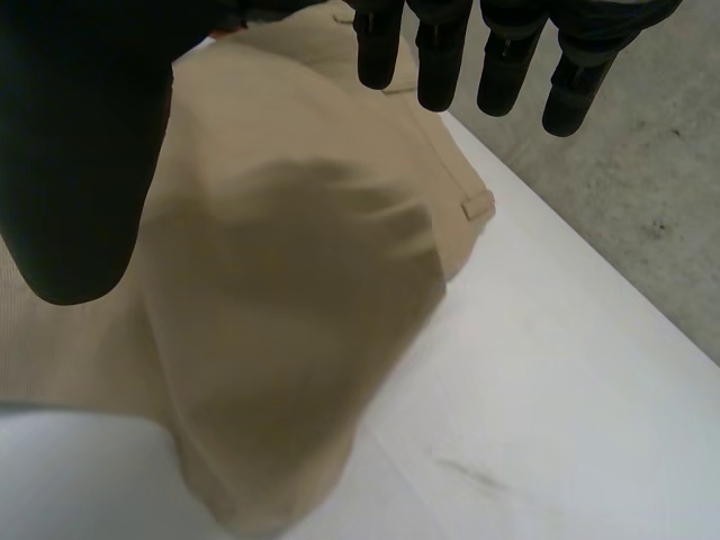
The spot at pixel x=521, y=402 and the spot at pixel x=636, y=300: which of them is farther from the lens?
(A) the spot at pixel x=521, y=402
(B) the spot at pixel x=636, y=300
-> B
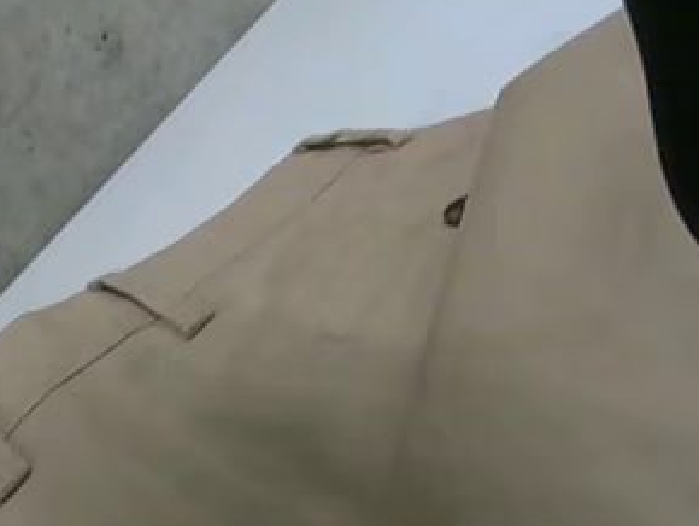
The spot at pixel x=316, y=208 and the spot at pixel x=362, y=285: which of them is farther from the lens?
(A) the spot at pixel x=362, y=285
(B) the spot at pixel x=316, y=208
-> B
